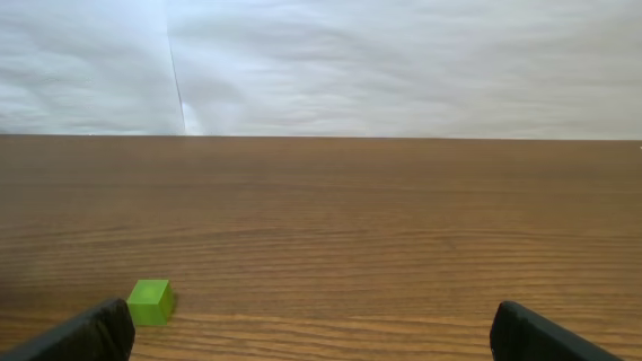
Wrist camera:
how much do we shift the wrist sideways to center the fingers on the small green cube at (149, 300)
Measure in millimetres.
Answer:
128 left
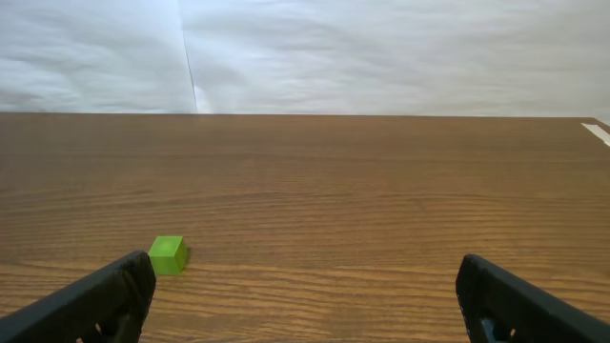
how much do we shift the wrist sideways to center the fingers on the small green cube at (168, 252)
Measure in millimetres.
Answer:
129 left
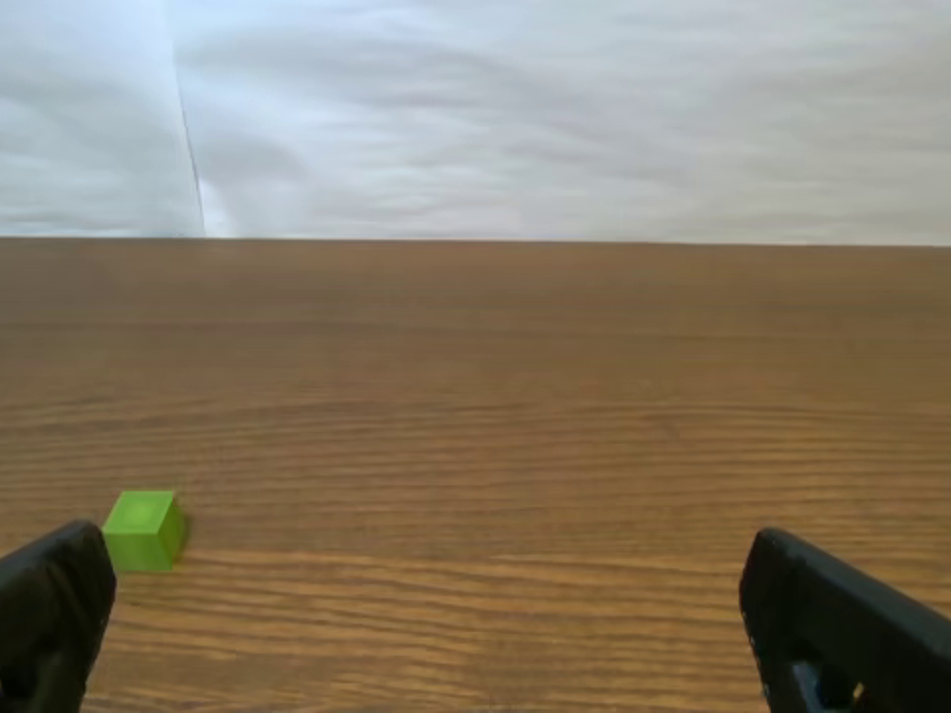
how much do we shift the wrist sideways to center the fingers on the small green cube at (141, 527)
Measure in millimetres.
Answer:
129 left
